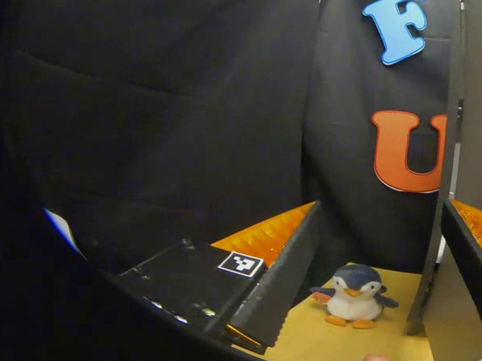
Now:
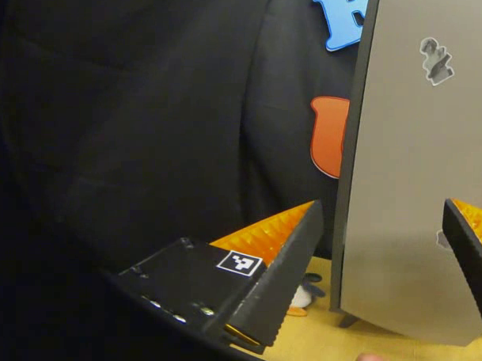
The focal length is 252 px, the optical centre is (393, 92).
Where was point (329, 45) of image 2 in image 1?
[385, 59]
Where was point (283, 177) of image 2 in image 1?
[348, 195]
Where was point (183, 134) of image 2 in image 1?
[242, 156]
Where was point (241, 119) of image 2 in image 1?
[301, 137]
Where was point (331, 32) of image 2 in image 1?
[386, 46]
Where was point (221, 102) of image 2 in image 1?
[280, 121]
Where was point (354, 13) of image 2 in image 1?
[408, 26]
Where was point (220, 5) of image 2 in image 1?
[271, 23]
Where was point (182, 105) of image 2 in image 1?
[240, 126]
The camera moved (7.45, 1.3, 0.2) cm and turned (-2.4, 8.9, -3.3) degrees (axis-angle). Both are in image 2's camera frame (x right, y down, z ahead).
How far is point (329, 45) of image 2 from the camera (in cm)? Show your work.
In image 1: (385, 59)
Lens distortion: too large to triangulate
Depth ≈ 85.6 cm
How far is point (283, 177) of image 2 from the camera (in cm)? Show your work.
In image 1: (348, 195)
Lens distortion: too large to triangulate
Depth ≈ 72.1 cm
